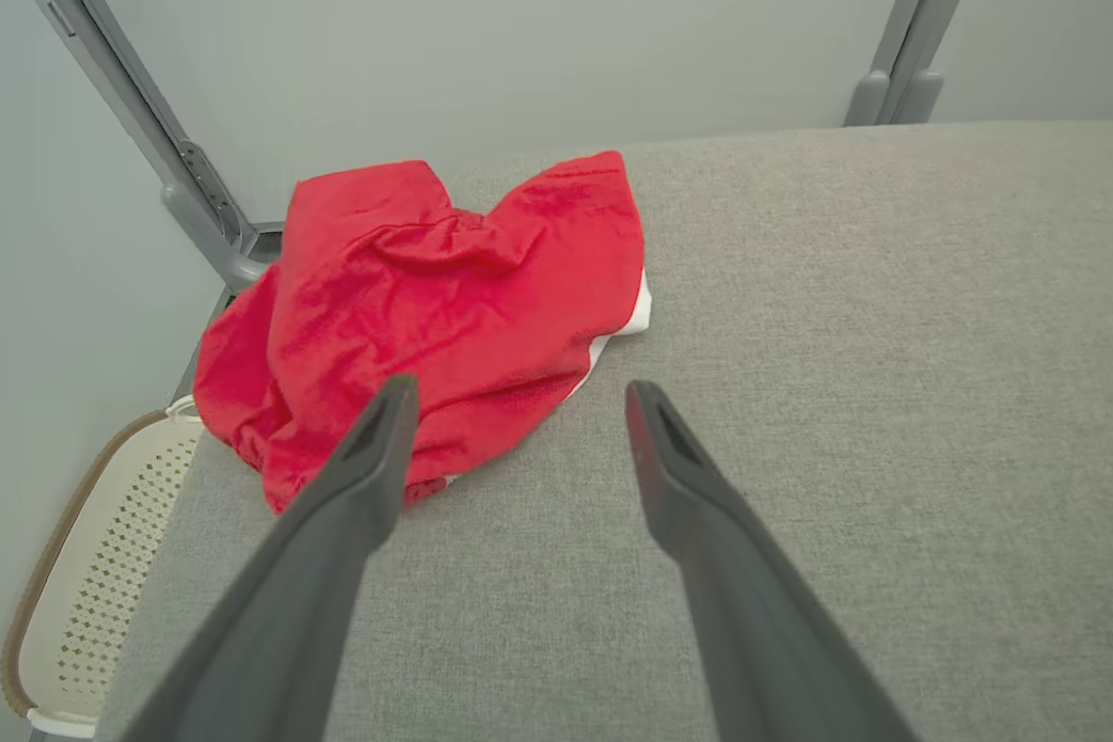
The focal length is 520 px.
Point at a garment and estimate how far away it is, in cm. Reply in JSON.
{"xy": [442, 299], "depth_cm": 27.7}
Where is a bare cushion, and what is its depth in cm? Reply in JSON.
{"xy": [888, 375], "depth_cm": 23.9}
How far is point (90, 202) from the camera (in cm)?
56.1
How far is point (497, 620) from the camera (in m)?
0.20
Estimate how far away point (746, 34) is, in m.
0.63
